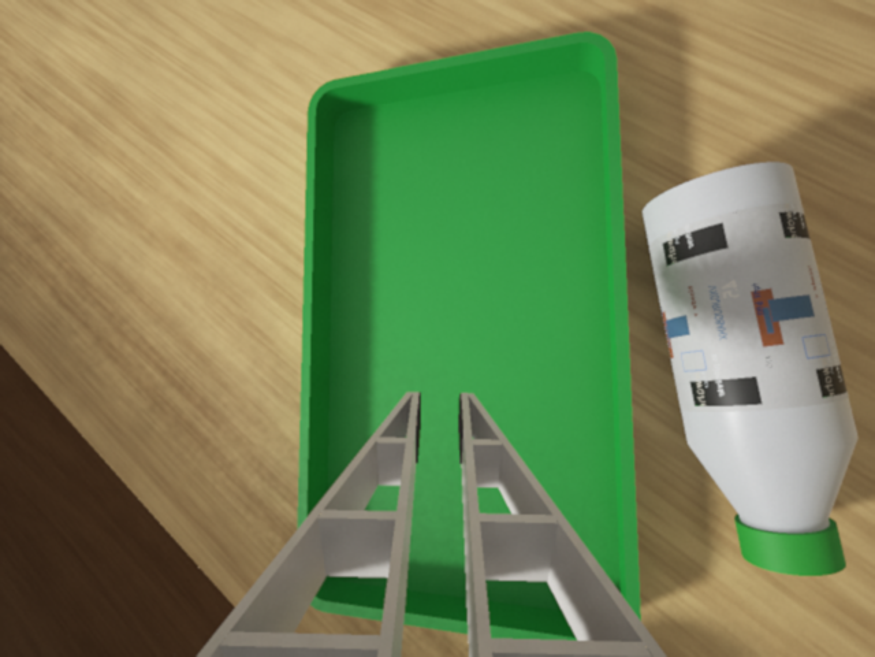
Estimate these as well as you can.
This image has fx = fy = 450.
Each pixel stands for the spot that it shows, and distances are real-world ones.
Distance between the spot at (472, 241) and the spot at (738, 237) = 11.2 centimeters
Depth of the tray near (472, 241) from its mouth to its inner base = 2.0 centimeters
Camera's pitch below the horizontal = 74 deg
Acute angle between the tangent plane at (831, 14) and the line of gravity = 90 deg
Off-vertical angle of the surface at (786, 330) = 81 deg
